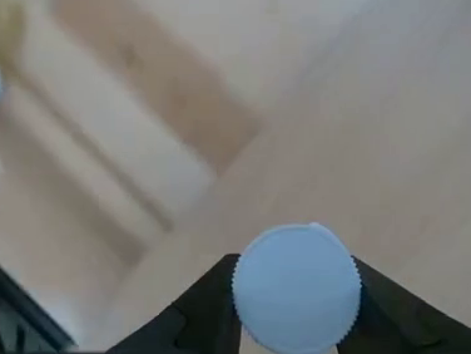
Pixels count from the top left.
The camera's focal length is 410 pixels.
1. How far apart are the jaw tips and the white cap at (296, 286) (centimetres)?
Around 2.7 centimetres.
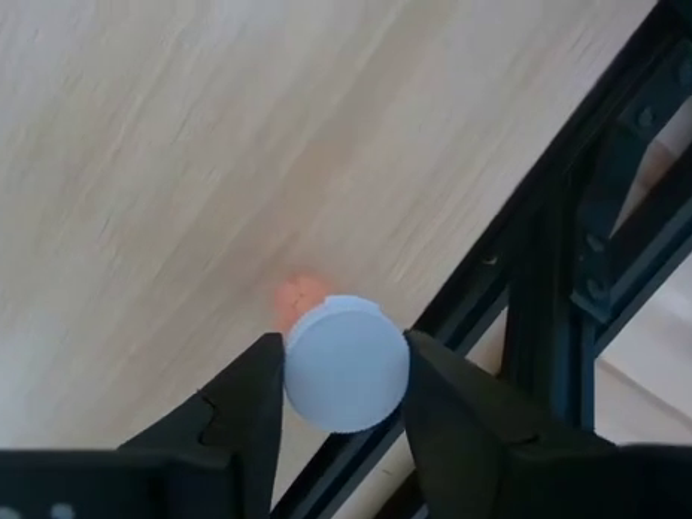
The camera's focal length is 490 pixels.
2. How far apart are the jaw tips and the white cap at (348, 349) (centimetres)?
Around 1.2 centimetres.
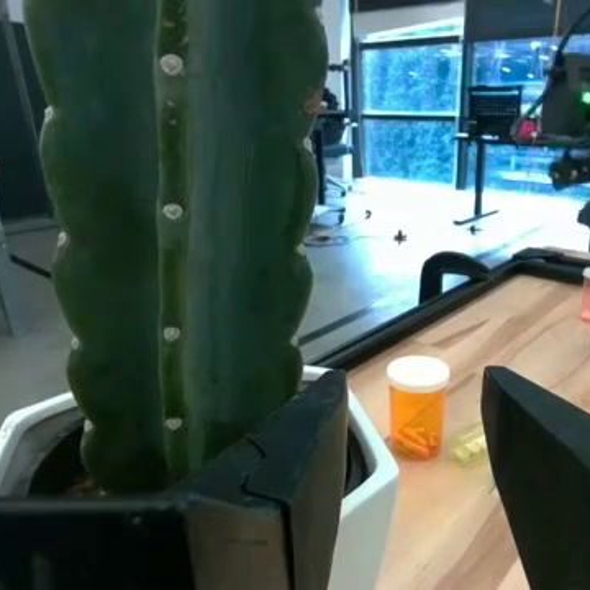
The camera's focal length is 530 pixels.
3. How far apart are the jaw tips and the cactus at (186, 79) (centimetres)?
Around 8.0 centimetres.
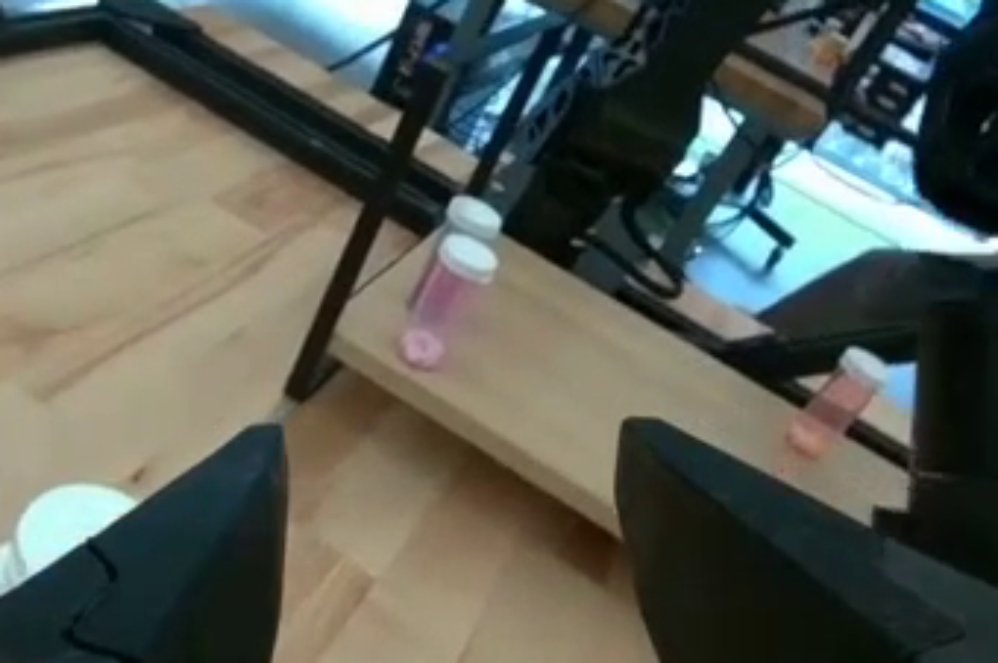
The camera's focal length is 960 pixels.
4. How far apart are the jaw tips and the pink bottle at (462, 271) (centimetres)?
Around 31.1 centimetres.
